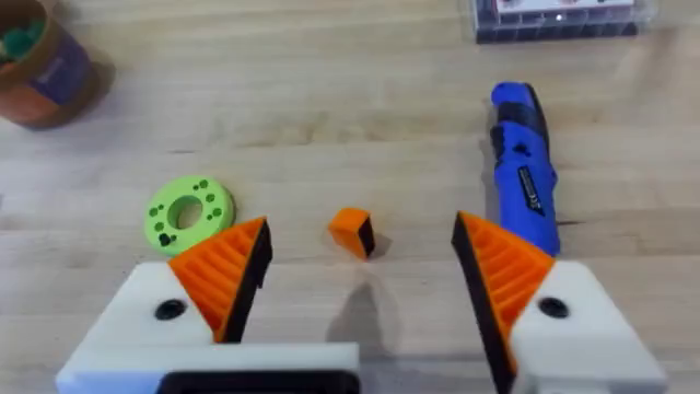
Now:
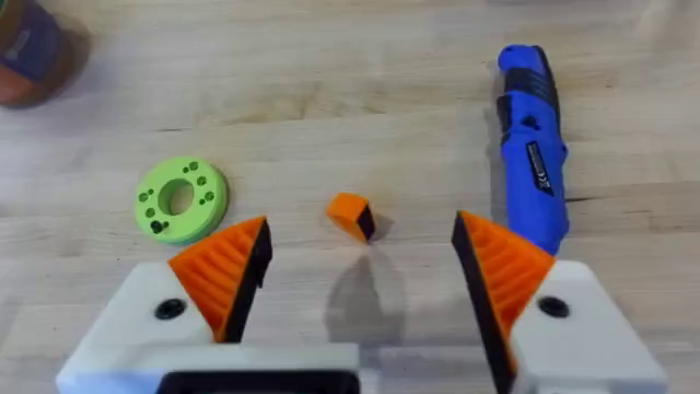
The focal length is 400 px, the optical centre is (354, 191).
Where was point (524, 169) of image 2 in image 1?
[516, 190]
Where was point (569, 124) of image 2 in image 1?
[558, 154]
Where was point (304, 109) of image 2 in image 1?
[311, 136]
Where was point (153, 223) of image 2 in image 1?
[161, 236]
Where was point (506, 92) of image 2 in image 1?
[499, 123]
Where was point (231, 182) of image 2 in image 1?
[238, 200]
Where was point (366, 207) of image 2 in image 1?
[368, 220]
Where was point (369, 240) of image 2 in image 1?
[368, 257]
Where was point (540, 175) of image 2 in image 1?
[532, 197]
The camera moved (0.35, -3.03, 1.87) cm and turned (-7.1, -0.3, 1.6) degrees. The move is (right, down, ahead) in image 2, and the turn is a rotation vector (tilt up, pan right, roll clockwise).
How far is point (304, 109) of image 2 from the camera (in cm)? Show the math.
Same point in image 1: (311, 136)
Lens distortion: small
With the camera's turn undone = (311, 136) rotated by (7.1, 0.3, -1.6) degrees = (310, 86)
Disparity in y = 86 - 109 = -23 px
Pixels from centre = 86 - 191 = -105 px
Depth = (focal length · move down - pixels from centre · move ahead) / disparity = (400 · (-3.03) - (-105) · 1.87) / (-23) = (-1212 - (-196.35)) / (-23) = -1015.65 / (-23) = 44.2 cm
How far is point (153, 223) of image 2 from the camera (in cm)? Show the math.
Same point in image 1: (161, 236)
Lens distortion: small
With the camera's turn undone = (161, 236) rotated by (7.1, 0.3, -1.6) degrees = (166, 191)
Disparity in y = 191 - 223 = -32 px
Pixels from centre = 191 - 191 = 0 px
Depth = (focal length · move down - pixels from centre · move ahead) / disparity = (400 · (-3.03) - 0 · 1.87) / (-32) = (-1212 - 0) / (-32) = -1212 / (-32) = 37.9 cm
